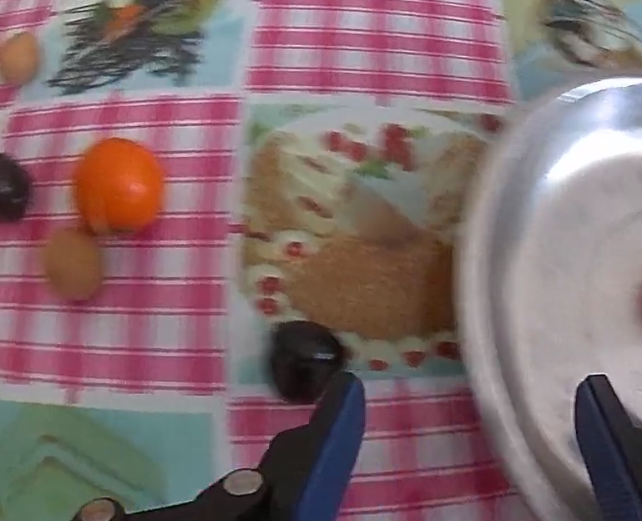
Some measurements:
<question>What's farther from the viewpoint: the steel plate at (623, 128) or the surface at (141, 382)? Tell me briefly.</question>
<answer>It's the steel plate at (623, 128).</answer>
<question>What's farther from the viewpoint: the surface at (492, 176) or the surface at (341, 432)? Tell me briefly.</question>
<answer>It's the surface at (492, 176).</answer>
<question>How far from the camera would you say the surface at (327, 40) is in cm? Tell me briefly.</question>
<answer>Depth: 22.4 cm.</answer>
